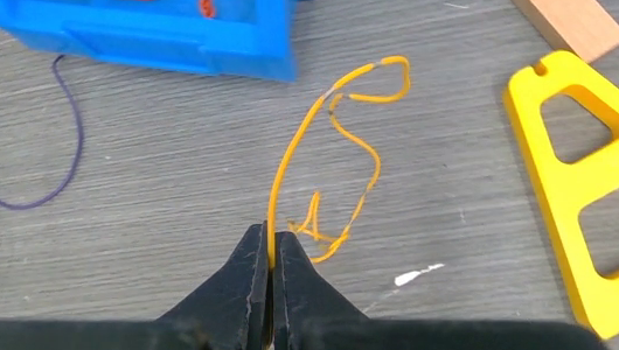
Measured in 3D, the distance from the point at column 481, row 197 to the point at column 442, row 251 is 1.3 inches.
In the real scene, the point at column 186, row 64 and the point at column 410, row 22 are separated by 4.9 inches, point to point.
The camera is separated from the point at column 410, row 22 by 11.0 inches.
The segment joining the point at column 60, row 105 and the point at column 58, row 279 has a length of 4.0 inches.
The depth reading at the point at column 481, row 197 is 10.2 inches.
